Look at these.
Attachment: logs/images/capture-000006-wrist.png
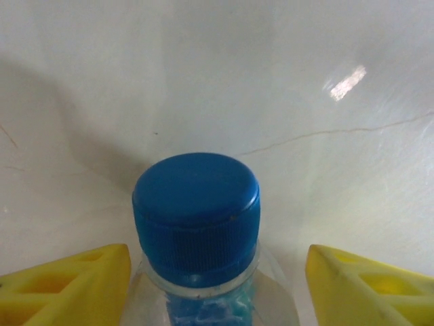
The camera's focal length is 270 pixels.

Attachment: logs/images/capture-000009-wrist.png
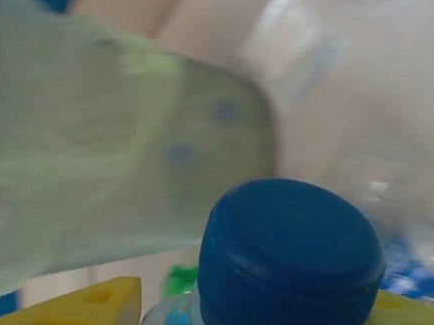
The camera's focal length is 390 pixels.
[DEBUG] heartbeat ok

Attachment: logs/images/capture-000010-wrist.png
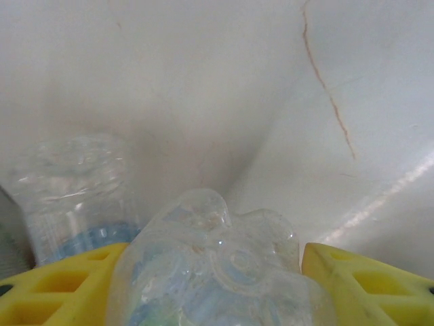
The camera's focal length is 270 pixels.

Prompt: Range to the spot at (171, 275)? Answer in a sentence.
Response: From where the picture was taken, the spot at (171, 275) is about 0.071 metres away.

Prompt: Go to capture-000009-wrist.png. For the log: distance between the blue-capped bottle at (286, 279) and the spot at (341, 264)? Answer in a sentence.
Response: Taking depth into account, the blue-capped bottle at (286, 279) and the spot at (341, 264) are 0.010 metres apart.

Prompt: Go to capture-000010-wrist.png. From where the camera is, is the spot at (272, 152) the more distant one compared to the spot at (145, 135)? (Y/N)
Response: N

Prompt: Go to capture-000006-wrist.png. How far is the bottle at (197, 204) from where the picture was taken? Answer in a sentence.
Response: The bottle at (197, 204) is at a depth of 0.057 metres.

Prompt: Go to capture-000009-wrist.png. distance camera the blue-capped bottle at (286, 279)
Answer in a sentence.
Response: The blue-capped bottle at (286, 279) appears at a camera distance of 0.060 metres.

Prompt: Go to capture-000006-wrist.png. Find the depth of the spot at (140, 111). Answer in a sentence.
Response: The spot at (140, 111) has a depth from the camera of 0.084 metres.

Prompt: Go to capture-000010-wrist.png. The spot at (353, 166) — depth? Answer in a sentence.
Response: The z-distance from the camera to the spot at (353, 166) is 0.130 metres.

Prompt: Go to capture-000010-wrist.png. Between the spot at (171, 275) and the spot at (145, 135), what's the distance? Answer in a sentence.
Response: The direct distance between the spot at (171, 275) and the spot at (145, 135) works out to 0.106 metres.

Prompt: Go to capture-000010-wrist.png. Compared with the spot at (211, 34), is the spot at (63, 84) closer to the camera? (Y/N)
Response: N

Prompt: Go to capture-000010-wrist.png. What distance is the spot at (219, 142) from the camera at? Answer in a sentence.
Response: Relative to the camera, the spot at (219, 142) sits at a depth of 0.148 metres.

